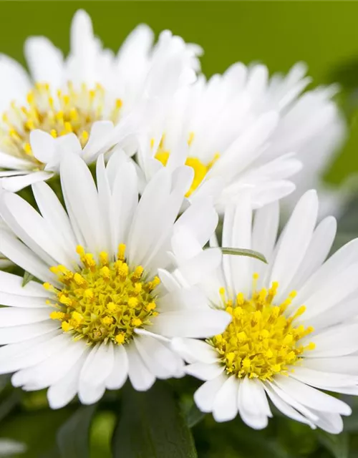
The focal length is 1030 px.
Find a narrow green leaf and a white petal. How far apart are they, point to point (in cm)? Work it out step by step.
Narrow green leaf: at (243, 252), depth ≈ 9.4 cm
White petal: at (295, 241), depth ≈ 10.2 cm
Gap across the image ≈ 0.6 cm
Depth gap = 10.2 - 9.4 = 0.8 cm
Total distance = √(gap across the image² + depth gap²) = √(0.6² + 0.8²) = 1.0 cm
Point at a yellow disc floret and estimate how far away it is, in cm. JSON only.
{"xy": [104, 298], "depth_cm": 10.3}
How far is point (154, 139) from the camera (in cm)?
10.2
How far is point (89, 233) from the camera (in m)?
0.10
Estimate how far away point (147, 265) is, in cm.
10.1
